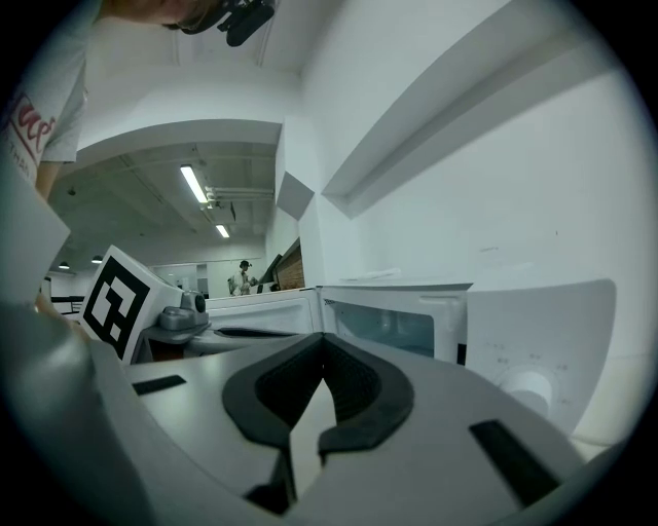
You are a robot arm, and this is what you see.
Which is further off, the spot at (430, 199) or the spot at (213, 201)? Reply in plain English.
Between the spot at (430, 199) and the spot at (213, 201), the greater distance from the camera belongs to the spot at (213, 201).
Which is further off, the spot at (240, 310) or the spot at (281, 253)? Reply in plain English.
Between the spot at (240, 310) and the spot at (281, 253), the greater distance from the camera belongs to the spot at (281, 253).
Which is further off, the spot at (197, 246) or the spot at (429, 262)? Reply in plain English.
Between the spot at (197, 246) and the spot at (429, 262), the greater distance from the camera belongs to the spot at (197, 246).
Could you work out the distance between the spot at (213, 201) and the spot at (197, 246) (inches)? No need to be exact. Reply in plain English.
The distance separating the spot at (213, 201) and the spot at (197, 246) is roughly 124 in.
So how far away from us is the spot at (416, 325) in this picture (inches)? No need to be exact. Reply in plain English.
The camera sees the spot at (416, 325) at a depth of 17 in.
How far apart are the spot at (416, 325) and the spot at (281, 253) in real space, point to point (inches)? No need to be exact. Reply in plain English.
The spot at (416, 325) and the spot at (281, 253) sit about 88 in from each other.
